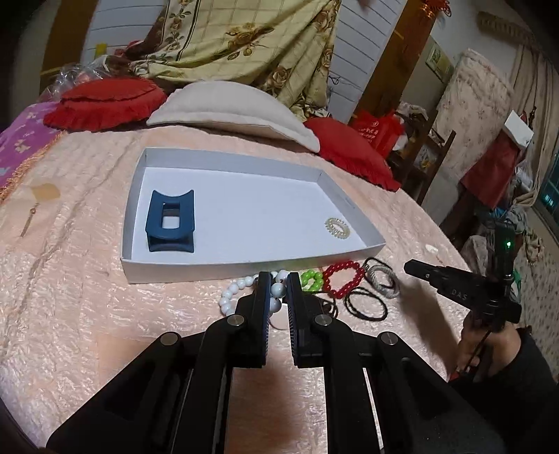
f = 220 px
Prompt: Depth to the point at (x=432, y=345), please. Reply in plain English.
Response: The point at (x=432, y=345) is at a depth of 21.0 cm.

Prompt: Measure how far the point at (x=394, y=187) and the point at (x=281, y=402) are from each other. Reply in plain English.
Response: In the real scene, the point at (x=394, y=187) and the point at (x=281, y=402) are separated by 72.0 cm, point to point.

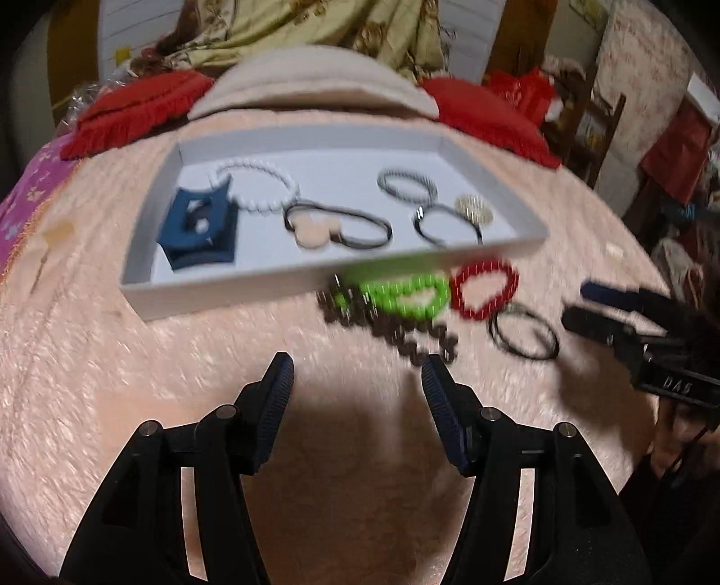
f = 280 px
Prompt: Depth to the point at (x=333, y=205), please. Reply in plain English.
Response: The point at (x=333, y=205) is at a depth of 22.1 cm.

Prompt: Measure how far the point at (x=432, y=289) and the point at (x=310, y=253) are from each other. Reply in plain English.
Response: In the real scene, the point at (x=432, y=289) and the point at (x=310, y=253) are separated by 8.6 cm, point to point.

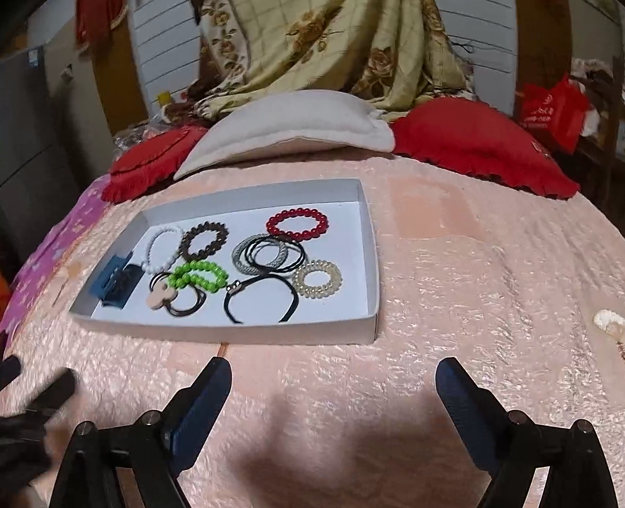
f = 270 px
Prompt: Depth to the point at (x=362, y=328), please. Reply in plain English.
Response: The point at (x=362, y=328) is at a depth of 17.0 cm.

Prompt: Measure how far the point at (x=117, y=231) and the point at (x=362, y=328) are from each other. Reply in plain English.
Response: In the real scene, the point at (x=117, y=231) and the point at (x=362, y=328) are separated by 47.9 cm, point to point.

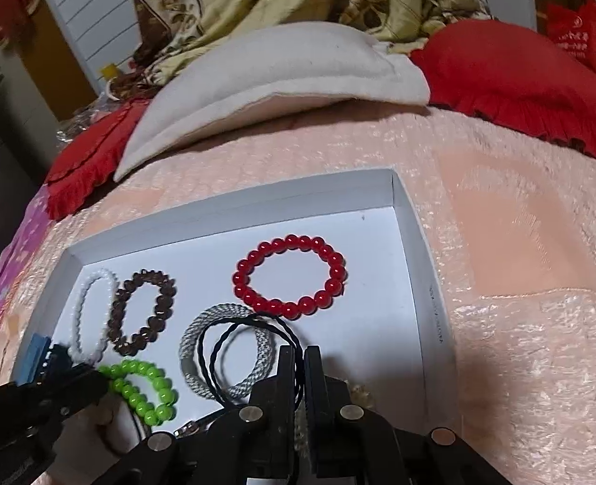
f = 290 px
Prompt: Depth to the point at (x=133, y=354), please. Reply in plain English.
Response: The point at (x=133, y=354) is at a depth of 16.7 cm.

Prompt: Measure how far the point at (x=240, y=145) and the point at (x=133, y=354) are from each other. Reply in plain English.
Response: In the real scene, the point at (x=240, y=145) and the point at (x=133, y=354) are separated by 25.4 cm, point to point.

